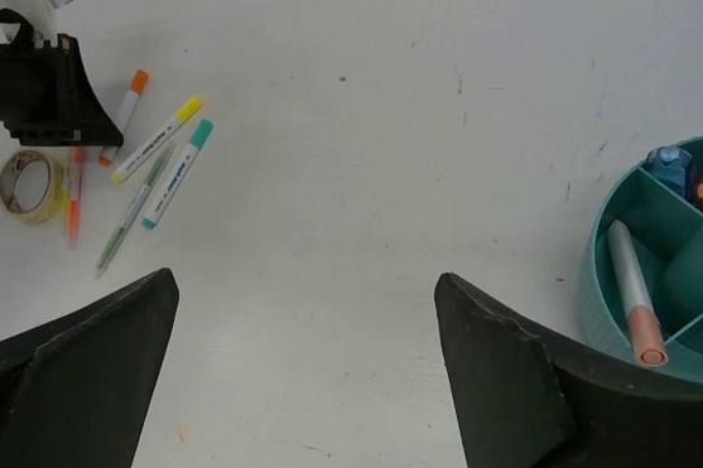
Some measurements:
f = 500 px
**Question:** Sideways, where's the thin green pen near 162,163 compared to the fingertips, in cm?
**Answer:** Probably 16.2 centimetres left.

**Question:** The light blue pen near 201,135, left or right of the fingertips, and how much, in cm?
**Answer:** For the light blue pen near 201,135: 12.1 centimetres left.

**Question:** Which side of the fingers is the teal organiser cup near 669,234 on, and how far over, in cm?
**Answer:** Should be 19.7 centimetres right.

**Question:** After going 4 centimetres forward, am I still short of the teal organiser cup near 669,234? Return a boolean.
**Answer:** true

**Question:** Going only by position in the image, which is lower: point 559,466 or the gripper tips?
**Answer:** In the image, point 559,466 appears lower than the gripper tips.

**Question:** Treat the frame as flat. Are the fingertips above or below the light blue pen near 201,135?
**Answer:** In the frame, the fingertips are below the light blue pen near 201,135.

